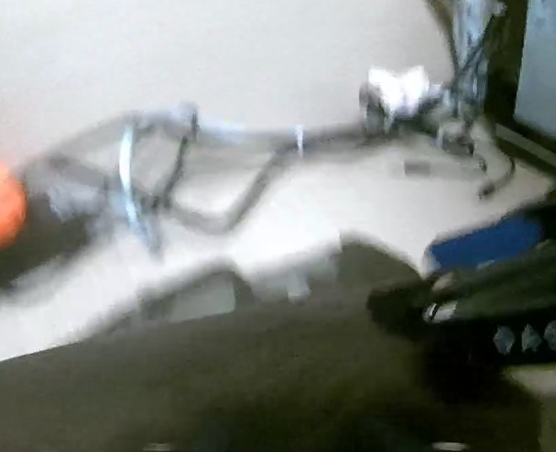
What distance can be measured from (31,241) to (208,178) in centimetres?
14.9

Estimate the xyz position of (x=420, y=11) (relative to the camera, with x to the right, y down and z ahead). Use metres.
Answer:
(0.130, -0.206, 0.435)

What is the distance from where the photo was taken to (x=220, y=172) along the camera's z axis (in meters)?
0.406

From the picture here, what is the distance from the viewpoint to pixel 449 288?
165 mm

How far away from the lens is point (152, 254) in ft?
1.097

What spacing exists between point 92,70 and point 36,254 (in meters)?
0.135

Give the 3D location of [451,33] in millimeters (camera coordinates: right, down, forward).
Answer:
(168, -197, 461)

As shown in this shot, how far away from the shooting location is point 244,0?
0.363 m

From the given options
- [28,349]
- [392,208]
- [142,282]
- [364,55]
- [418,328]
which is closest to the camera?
[418,328]

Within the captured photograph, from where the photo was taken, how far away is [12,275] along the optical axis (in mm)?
310

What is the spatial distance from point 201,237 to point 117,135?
10.6cm

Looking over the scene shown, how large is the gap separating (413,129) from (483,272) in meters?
0.297

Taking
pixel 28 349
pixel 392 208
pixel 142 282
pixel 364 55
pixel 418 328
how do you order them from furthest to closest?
pixel 364 55, pixel 392 208, pixel 142 282, pixel 28 349, pixel 418 328

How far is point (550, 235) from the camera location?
19.0 cm

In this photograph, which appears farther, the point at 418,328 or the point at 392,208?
the point at 392,208

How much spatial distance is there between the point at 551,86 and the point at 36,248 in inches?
16.71

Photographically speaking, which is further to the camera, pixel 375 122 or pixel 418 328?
pixel 375 122

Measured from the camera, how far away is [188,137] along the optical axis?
1.216 feet

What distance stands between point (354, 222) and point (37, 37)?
259 mm

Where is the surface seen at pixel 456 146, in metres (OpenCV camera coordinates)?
(0.161, -0.076, 0.439)

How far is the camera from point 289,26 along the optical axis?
38.9cm

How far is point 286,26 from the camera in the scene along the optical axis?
389mm

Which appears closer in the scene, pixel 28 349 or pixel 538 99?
pixel 28 349
